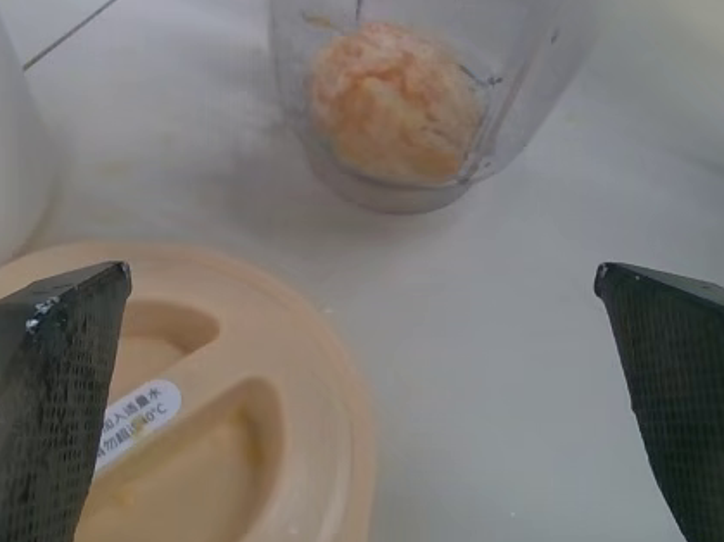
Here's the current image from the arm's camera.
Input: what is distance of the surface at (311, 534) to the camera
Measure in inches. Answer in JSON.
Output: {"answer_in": 6.7}
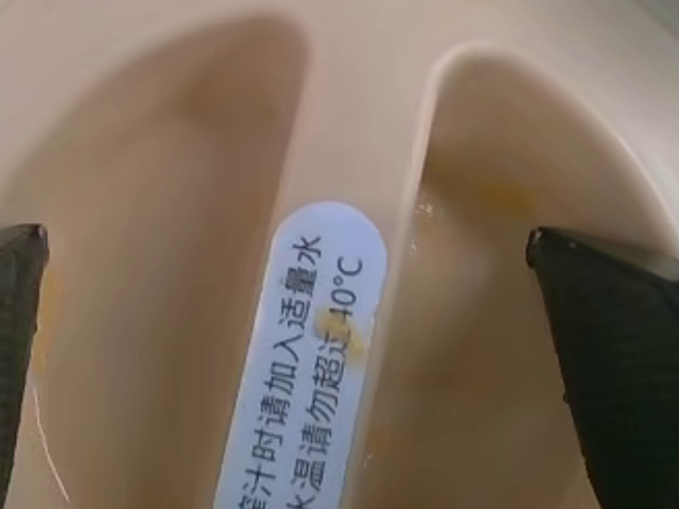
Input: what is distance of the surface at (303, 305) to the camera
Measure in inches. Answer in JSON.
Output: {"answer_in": 3.5}
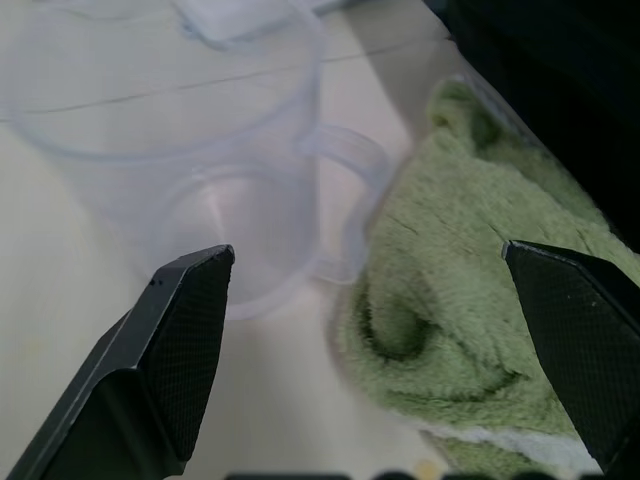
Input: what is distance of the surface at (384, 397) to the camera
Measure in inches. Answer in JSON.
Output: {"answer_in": 5.6}
